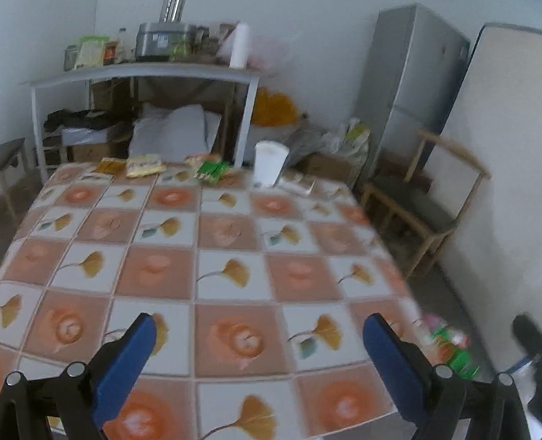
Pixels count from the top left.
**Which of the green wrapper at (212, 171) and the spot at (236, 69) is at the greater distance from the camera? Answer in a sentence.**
Ranking the green wrapper at (212, 171) and the spot at (236, 69) by depth, the farther comes out as the spot at (236, 69).

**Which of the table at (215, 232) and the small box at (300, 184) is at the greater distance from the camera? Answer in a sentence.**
Ranking the table at (215, 232) and the small box at (300, 184) by depth, the farther comes out as the small box.

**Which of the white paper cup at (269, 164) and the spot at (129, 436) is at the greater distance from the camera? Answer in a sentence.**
Ranking the white paper cup at (269, 164) and the spot at (129, 436) by depth, the farther comes out as the white paper cup at (269, 164).

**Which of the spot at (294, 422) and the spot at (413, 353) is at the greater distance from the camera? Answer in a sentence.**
Ranking the spot at (294, 422) and the spot at (413, 353) by depth, the farther comes out as the spot at (294, 422).

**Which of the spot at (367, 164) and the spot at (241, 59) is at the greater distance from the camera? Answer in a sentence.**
Ranking the spot at (367, 164) and the spot at (241, 59) by depth, the farther comes out as the spot at (367, 164).

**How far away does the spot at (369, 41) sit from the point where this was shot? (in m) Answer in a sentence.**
The spot at (369, 41) has a depth from the camera of 1.741 meters.

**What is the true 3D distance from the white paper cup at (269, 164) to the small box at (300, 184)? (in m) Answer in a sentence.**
The vector from the white paper cup at (269, 164) to the small box at (300, 184) has a length of 0.086 meters.

